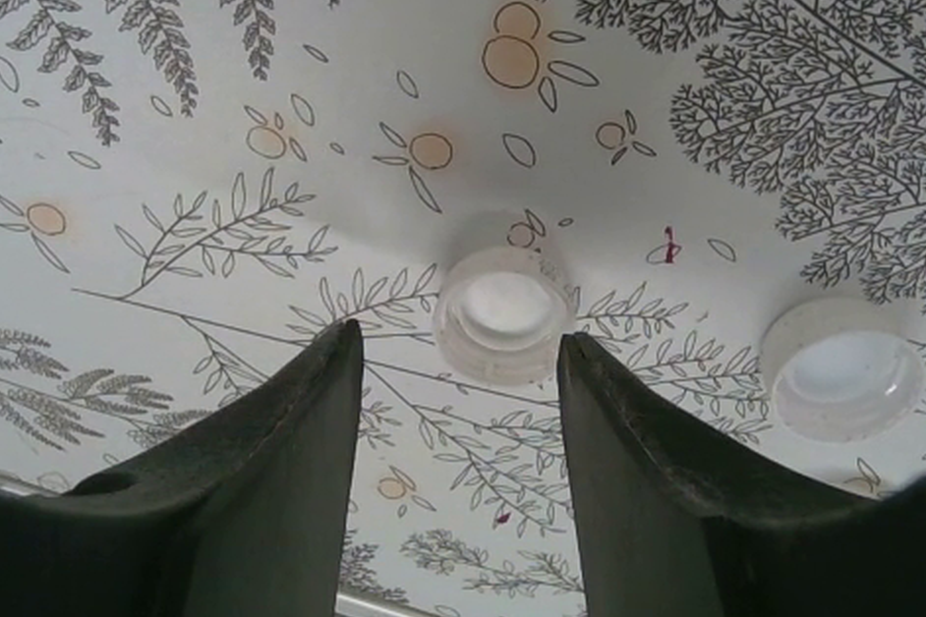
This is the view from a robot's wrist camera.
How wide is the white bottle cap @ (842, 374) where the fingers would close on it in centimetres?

2.8 centimetres.

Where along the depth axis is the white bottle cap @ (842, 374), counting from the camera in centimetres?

15.8 centimetres.

